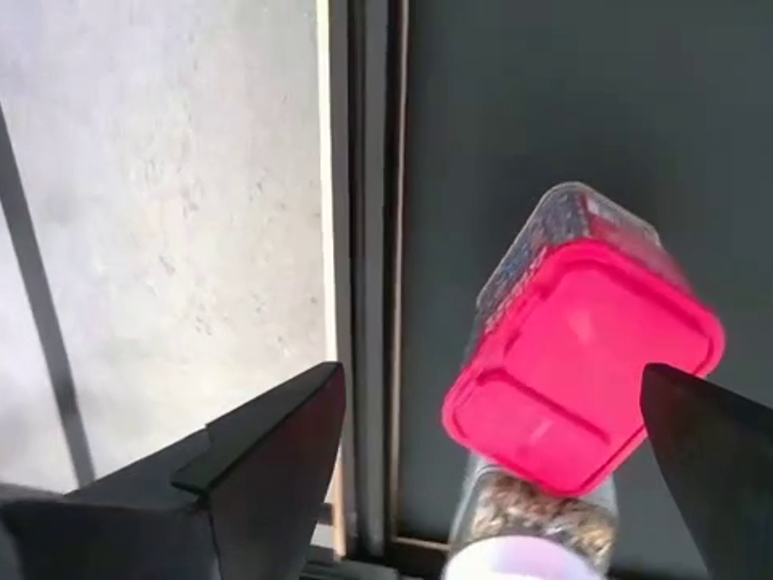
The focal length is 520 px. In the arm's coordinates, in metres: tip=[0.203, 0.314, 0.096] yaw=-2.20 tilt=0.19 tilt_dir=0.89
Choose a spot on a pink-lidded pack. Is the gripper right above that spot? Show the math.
Pink-lidded pack: pixel (583, 368)
Spot straight below the gripper: (508, 355)
Offset right in the image ≈ 0.018 m
Offset up in the image ≈ -0.002 m
Image right, in the arm's axes = (cos(yaw), sin(yaw)) = (cos(-2.20), sin(-2.20)) = (-0.589, -0.808)
Image up, in the arm's axes = (-sin(yaw), cos(yaw)) = (0.808, -0.589)
Move = offset right × image right + offset up × image up = 0.018 × (-0.589, -0.808) + (-0.002) × (0.808, -0.589) = (-0.012, -0.013) m
New position = tip + move = (0.203, 0.314) + (-0.012, -0.013) = (0.191, 0.301) m
Distance to move = √((-0.012)² + (-0.013)²) = 0.018 m
Lined up (within 0.02 m)? 0.018 < 0.02, so yes
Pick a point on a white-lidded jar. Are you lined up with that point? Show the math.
White-lidded jar: pixel (533, 524)
Spot straight below the gripper: (508, 355)
Offset right in the image ≈ 0.009 m
Offset up in the image ≈ -0.046 m
Image right, in the arm's axes = (cos(yaw), sin(yaw)) = (cos(-2.20), sin(-2.20)) = (-0.589, -0.808)
Image up, in the arm's axes = (-sin(yaw), cos(yaw)) = (0.808, -0.589)
Move = offset right × image right + offset up × image up = 0.009 × (-0.589, -0.808) + (-0.046) × (0.808, -0.589) = (-0.042, 0.020) m
New position = tip + move = (0.203, 0.314) + (-0.042, 0.020) = (0.161, 0.334) m
Distance to move = √((-0.042)² + 0.020²) = 0.047 m
Lined up (within 0.02 m)? 0.047 ≥ 0.02, so no
